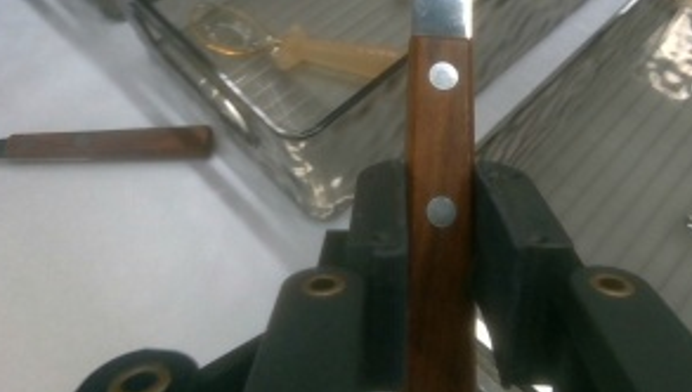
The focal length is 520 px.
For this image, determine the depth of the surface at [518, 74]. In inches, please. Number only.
10.6
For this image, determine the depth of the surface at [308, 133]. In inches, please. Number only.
6.8
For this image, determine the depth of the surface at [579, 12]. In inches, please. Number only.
11.3
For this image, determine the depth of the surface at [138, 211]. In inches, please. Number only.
9.8
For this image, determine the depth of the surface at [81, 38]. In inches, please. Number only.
11.8
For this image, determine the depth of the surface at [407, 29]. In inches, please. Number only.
11.3
